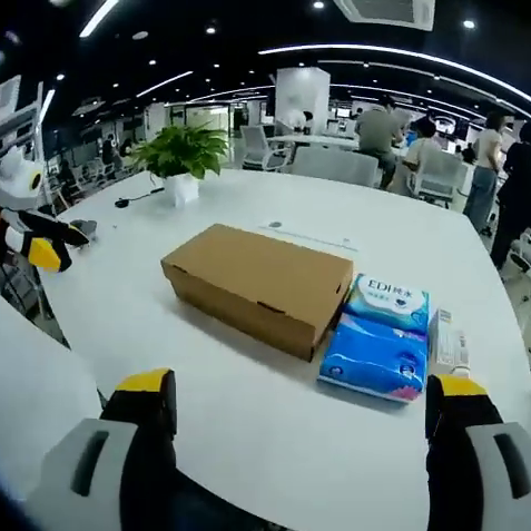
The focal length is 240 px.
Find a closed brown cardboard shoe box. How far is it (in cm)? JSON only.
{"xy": [258, 284], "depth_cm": 33.2}
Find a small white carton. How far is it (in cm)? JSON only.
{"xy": [449, 345], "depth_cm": 26.2}
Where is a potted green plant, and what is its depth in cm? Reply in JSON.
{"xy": [185, 150], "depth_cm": 71.8}
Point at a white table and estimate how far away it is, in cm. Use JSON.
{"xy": [208, 379], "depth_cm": 30.2}
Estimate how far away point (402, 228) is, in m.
0.680
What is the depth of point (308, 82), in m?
3.652
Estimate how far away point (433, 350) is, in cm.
27.3
